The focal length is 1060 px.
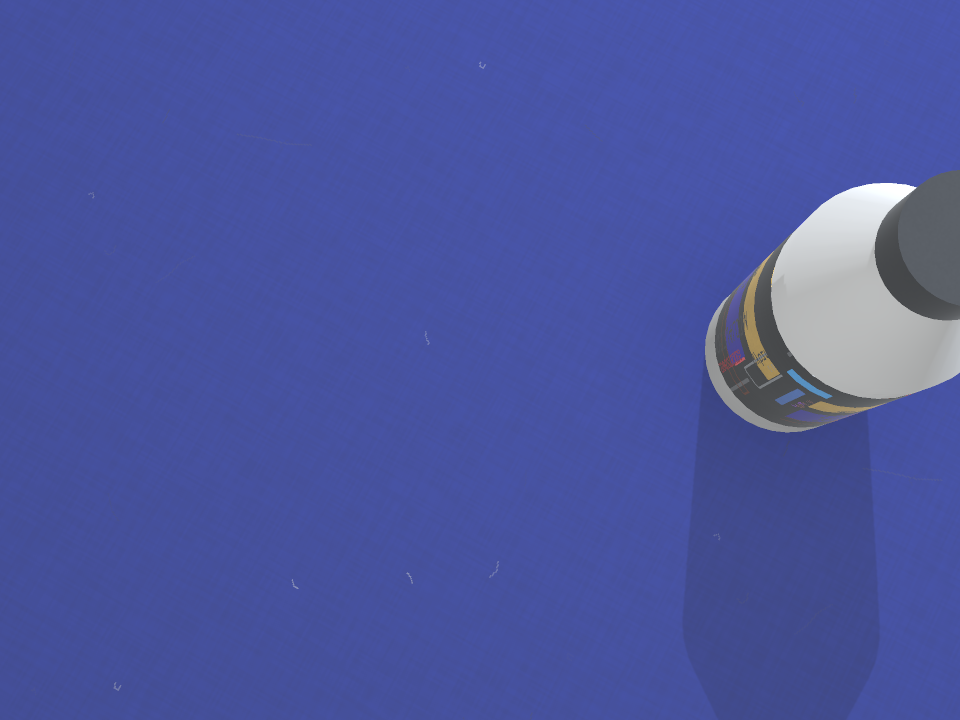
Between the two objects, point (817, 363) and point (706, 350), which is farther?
point (706, 350)

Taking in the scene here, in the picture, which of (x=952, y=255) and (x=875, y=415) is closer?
(x=952, y=255)

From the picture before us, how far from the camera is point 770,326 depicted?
27.9 cm

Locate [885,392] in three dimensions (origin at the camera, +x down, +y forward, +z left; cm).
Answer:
(0.8, 26.1, -10.0)

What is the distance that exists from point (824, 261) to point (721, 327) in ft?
0.265

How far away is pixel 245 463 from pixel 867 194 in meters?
0.206

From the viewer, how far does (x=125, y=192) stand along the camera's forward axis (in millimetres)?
362

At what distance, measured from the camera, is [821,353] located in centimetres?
25.8

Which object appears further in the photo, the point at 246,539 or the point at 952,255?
the point at 246,539

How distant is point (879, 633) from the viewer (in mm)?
338

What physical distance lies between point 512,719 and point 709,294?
0.502 ft

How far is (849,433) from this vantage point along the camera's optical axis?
35.0cm

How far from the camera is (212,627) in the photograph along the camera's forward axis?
0.337 m

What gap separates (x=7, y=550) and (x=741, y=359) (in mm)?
239

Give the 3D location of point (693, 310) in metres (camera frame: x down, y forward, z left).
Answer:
(-0.017, 0.356, -0.072)

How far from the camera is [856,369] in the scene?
0.255m

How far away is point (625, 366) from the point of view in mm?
353

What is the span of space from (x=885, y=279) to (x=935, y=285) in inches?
0.53

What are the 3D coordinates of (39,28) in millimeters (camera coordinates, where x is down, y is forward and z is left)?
(-117, 373, 155)

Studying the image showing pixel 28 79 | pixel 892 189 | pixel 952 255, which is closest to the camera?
pixel 952 255

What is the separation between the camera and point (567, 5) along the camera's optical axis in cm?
37.6

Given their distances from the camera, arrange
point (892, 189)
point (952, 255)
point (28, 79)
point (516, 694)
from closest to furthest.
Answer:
point (952, 255) < point (892, 189) < point (516, 694) < point (28, 79)
